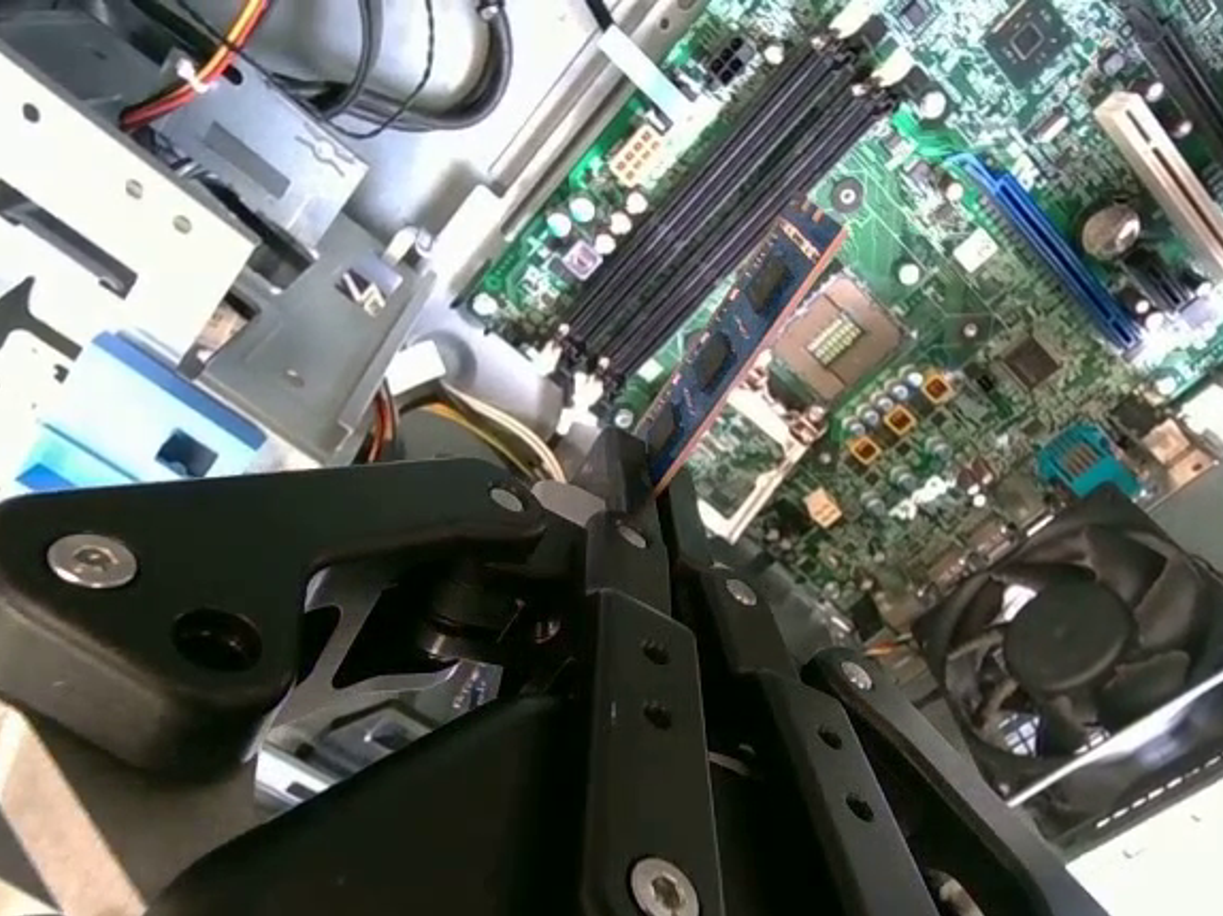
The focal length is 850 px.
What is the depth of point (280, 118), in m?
0.25
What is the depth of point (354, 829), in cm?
6.3
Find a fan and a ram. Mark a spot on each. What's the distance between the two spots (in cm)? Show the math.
Fan: at (1085, 642), depth ≈ 27.9 cm
Ram: at (742, 339), depth ≈ 13.4 cm
Difference across the image ≈ 15.6 cm
Depth difference = 27.9 - 13.4 = 14.5 cm
Straight-line distance = √(difference across the image² + depth difference²) = √(15.6² + 14.5²) = 21.3 cm
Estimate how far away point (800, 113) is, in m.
0.28
